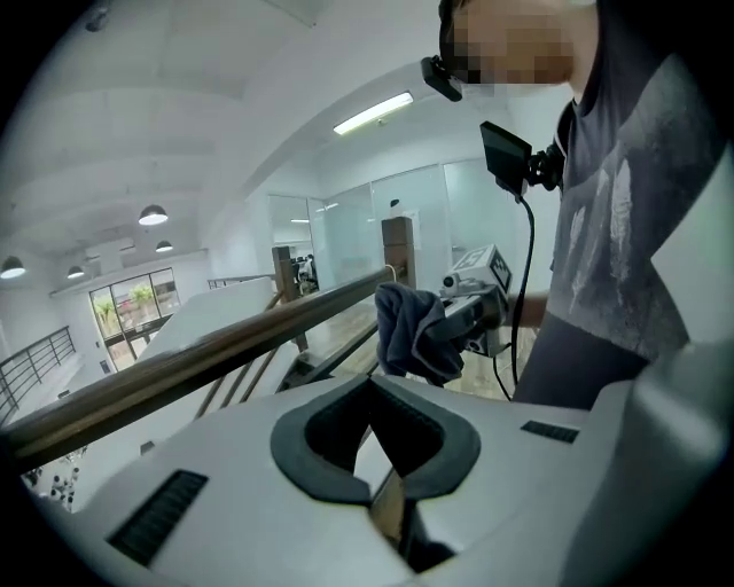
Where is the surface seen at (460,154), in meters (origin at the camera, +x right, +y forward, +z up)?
(1.323, 1.943, 1.975)

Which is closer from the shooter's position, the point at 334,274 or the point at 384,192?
the point at 384,192

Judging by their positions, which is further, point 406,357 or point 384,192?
point 384,192

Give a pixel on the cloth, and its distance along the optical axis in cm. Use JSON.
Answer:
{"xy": [406, 331], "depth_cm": 16.0}

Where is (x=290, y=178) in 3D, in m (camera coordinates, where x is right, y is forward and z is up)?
(-1.442, 2.723, 2.088)

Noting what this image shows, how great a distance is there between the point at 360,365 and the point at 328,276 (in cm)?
231.8

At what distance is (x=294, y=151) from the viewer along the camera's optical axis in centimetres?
132.7

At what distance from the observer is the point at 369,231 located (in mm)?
3038

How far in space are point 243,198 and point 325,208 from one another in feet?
5.48

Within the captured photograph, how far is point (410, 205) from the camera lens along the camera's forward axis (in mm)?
2566

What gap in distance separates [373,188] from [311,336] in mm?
2638

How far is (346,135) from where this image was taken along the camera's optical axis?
2.58 metres

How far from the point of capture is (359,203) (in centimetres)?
298.7

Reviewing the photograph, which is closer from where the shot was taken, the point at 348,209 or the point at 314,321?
the point at 314,321

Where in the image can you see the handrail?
(207, 354)

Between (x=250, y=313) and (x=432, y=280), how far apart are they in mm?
2559

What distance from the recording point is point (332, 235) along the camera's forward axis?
3.51 meters

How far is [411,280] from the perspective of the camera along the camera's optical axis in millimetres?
1002

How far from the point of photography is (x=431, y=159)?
216.2cm
